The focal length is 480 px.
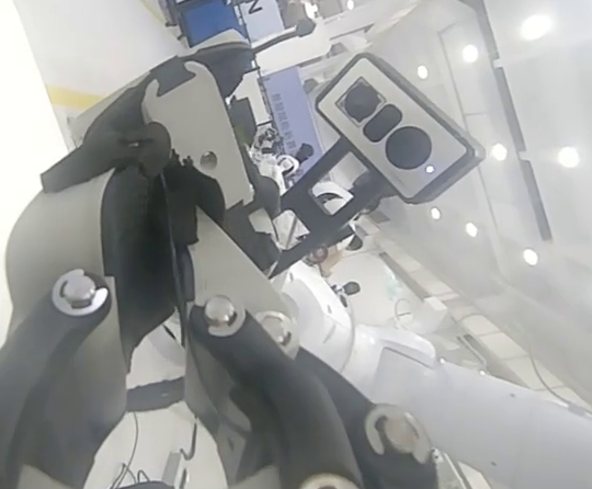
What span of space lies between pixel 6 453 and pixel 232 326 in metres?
0.042

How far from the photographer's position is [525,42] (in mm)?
5690

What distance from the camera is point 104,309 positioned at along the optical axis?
88 mm

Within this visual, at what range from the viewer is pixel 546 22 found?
5415 mm

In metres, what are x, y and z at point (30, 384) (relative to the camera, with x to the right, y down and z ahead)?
(-0.042, 0.022, 0.072)

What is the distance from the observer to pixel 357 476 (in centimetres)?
7.5

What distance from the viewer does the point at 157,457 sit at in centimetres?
230.3

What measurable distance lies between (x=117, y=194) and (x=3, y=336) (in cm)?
40.8

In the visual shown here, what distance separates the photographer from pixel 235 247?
11.4 centimetres

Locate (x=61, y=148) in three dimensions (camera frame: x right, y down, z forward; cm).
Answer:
(-34.7, -14.2, 65.4)

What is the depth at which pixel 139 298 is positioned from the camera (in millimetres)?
122

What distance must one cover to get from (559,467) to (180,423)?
250.5cm

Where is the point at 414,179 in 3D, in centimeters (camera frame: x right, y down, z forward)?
(4.5, -2.9, 22.0)

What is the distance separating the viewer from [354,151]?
0.761ft

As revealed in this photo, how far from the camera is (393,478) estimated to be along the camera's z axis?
0.079m
